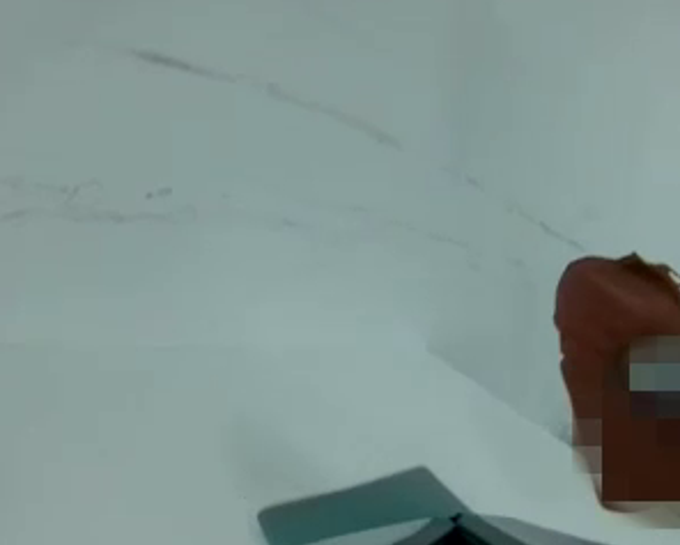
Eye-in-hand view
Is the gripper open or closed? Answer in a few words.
Can't tell from this view
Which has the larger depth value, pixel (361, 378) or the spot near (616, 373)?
pixel (361, 378)
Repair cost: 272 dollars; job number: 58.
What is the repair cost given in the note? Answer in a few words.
272 dollars
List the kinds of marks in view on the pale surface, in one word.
Scuffs
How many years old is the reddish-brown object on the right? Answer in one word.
Unknown
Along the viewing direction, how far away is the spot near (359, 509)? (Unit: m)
approx. 0.22 meters
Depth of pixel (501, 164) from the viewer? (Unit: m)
approx. 0.60 meters
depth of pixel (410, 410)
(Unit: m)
approx. 0.39 meters
